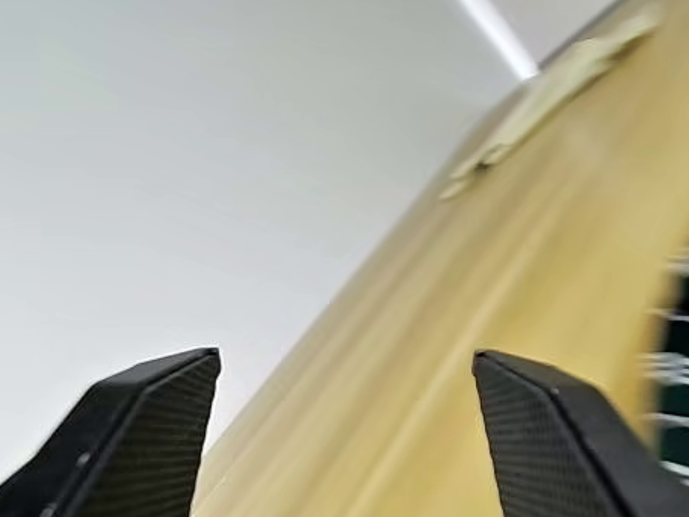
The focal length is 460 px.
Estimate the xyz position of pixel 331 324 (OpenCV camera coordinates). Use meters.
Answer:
(-0.018, 0.094, 0.639)

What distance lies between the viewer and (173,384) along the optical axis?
0.247 feet

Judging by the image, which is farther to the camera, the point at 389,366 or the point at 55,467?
the point at 389,366

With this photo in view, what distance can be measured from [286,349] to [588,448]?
1.989 ft

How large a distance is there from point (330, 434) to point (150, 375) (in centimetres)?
33.4

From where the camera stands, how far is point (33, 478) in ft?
0.173

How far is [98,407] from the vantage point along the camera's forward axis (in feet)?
0.210

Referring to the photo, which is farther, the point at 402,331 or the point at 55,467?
the point at 402,331

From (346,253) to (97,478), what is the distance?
0.669 meters

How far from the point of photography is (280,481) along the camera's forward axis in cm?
38.1

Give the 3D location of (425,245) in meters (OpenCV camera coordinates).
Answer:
(0.104, -0.016, 0.595)

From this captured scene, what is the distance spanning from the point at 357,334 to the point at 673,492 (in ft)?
1.597

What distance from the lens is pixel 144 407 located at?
6.6 centimetres

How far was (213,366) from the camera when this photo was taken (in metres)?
0.093

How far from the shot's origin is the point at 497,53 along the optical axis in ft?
3.124

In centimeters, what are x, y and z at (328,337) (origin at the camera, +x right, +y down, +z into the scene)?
(-2.1, 10.7, 60.3)

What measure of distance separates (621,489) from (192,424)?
2.74 inches

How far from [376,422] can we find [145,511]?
29.0cm

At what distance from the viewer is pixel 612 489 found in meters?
0.054

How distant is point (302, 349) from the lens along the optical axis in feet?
2.114
